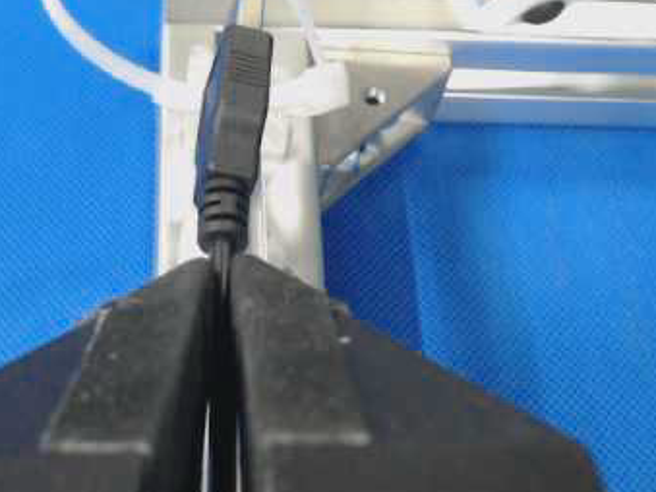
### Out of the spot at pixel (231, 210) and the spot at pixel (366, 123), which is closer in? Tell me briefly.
The nearer one is the spot at pixel (231, 210).

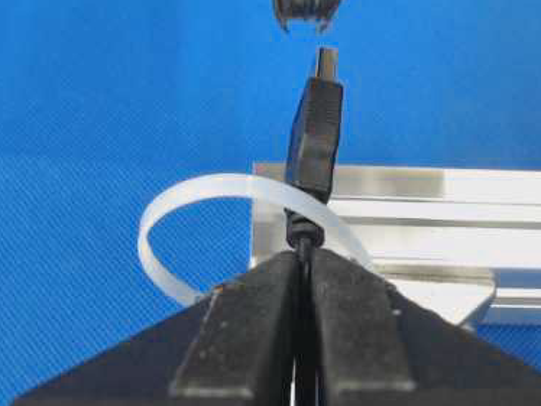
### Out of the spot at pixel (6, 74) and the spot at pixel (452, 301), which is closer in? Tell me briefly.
The nearer one is the spot at pixel (452, 301).

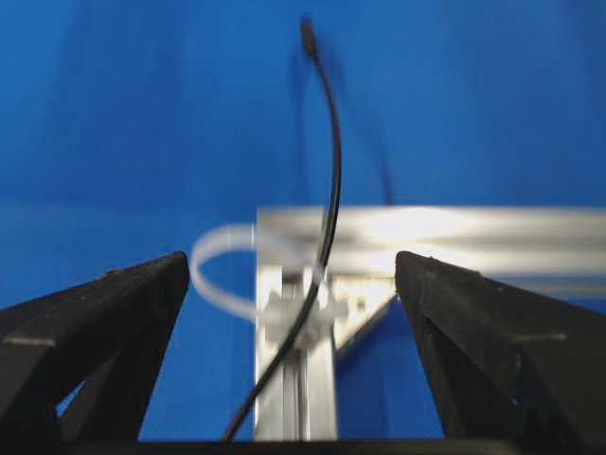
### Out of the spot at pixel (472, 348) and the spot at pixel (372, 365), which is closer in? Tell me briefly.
The nearer one is the spot at pixel (472, 348).

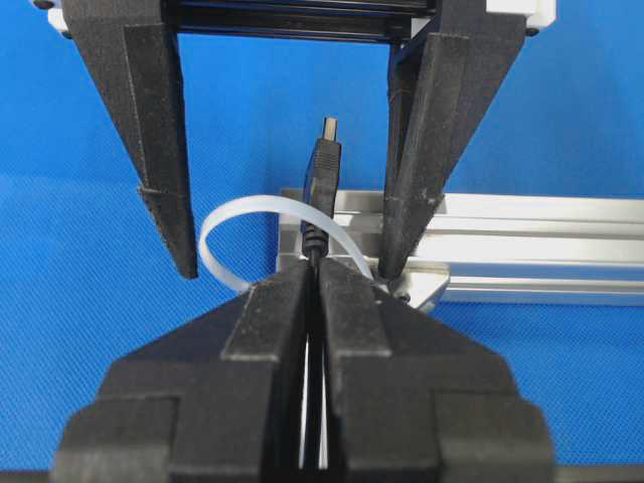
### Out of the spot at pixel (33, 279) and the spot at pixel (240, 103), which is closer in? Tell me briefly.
The nearer one is the spot at pixel (33, 279).

